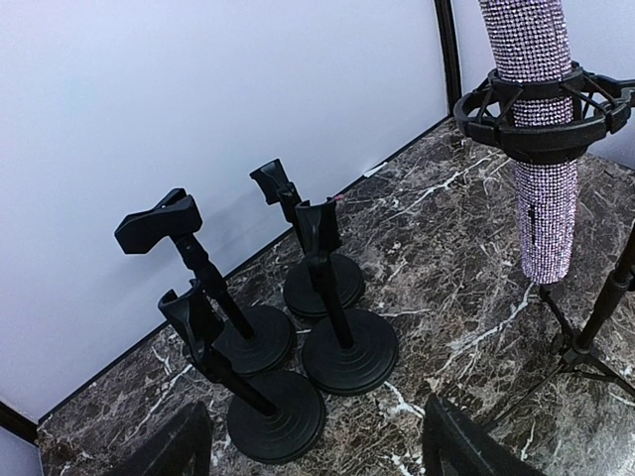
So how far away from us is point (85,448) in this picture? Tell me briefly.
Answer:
About 13.6in from the camera.
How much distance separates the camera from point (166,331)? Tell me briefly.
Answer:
About 19.1in.
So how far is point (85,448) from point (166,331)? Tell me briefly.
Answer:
About 8.9in, straight-line.
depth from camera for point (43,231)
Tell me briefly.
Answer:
That's 14.0in.
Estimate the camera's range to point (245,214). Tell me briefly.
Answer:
Roughly 21.7in from the viewpoint.
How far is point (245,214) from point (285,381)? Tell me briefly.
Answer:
They're about 11.4in apart.
